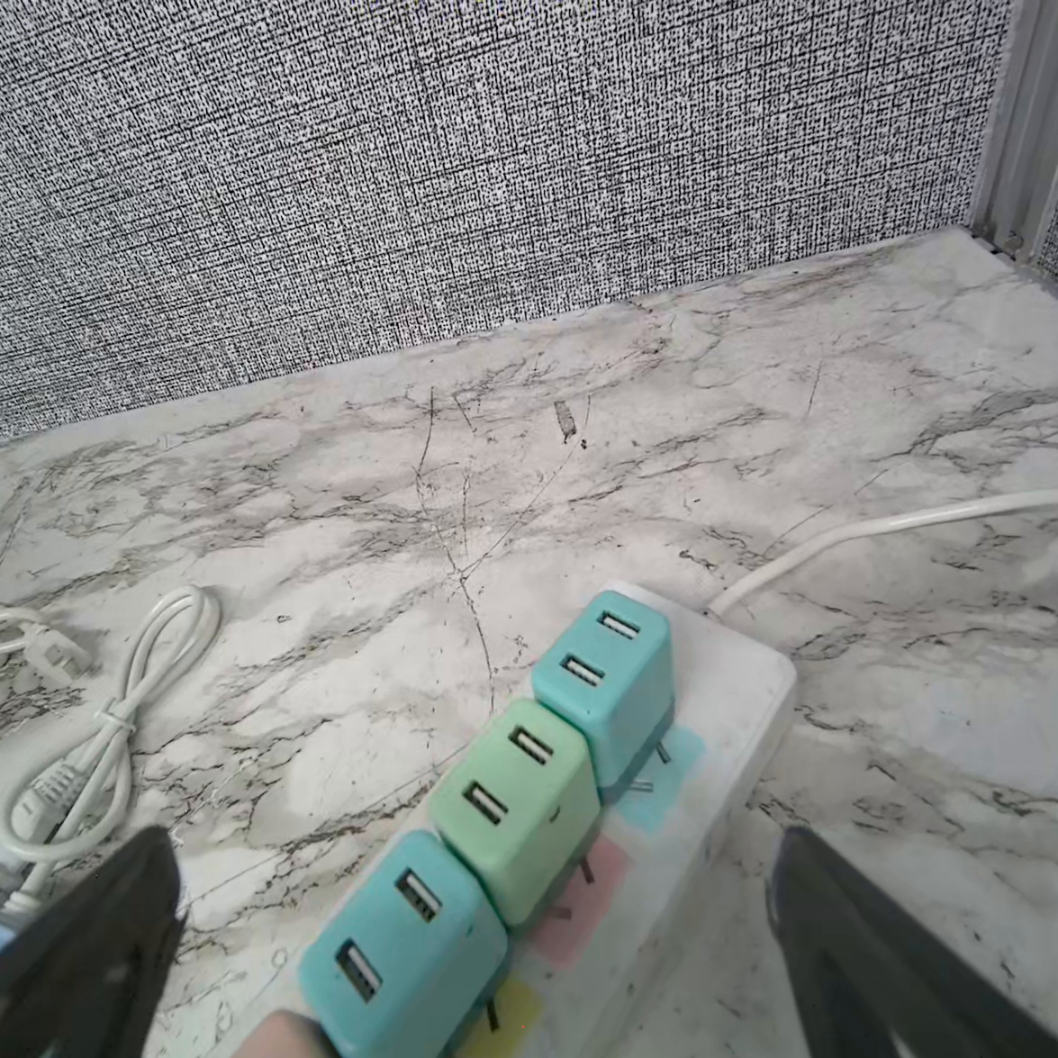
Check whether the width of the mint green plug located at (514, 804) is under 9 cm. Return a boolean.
True

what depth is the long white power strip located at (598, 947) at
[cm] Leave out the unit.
16

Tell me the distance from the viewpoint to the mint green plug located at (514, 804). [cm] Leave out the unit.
15

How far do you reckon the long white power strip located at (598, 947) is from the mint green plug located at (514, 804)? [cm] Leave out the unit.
5

